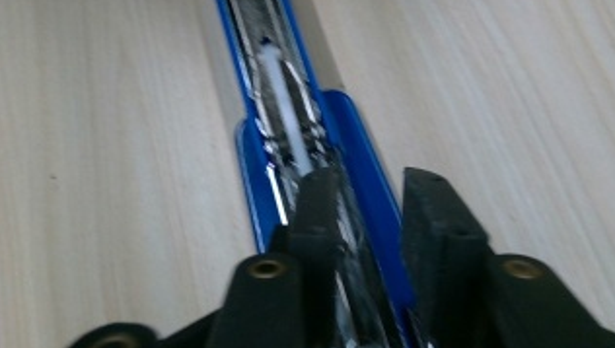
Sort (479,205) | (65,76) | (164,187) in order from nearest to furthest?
(479,205) → (164,187) → (65,76)

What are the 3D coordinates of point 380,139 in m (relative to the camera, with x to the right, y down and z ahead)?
(0.029, -0.014, 0.166)

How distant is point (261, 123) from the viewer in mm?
142

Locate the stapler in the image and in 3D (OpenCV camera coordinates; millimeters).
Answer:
(351,139), at (17, -13, 157)

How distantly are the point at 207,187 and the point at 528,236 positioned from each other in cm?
12.3

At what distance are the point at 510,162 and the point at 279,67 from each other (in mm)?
93

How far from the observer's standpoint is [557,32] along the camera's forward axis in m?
0.168

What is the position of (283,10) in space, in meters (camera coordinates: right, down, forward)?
(-0.008, -0.059, 0.153)

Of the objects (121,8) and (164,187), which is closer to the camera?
(164,187)

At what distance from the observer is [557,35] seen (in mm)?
168

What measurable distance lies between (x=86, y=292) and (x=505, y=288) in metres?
0.157

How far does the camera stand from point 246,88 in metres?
0.146

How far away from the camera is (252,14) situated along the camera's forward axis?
0.153 metres

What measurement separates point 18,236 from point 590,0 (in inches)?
10.05

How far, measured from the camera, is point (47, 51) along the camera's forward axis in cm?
20.0

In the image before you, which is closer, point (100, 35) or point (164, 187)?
point (164, 187)

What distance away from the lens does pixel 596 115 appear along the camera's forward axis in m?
0.156

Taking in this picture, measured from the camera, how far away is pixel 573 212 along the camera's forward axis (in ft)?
0.485
